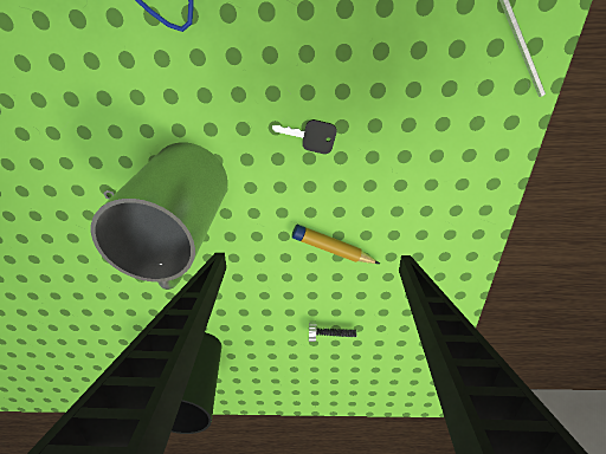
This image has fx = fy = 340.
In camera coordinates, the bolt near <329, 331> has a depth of 40.9 centimeters.
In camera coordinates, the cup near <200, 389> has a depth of 37.3 centimeters.
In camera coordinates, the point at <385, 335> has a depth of 43.0 centimeters.
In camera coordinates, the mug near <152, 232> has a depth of 28.9 centimeters.
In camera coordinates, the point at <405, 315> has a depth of 41.0 centimeters.
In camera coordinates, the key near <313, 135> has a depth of 29.1 centimeters.
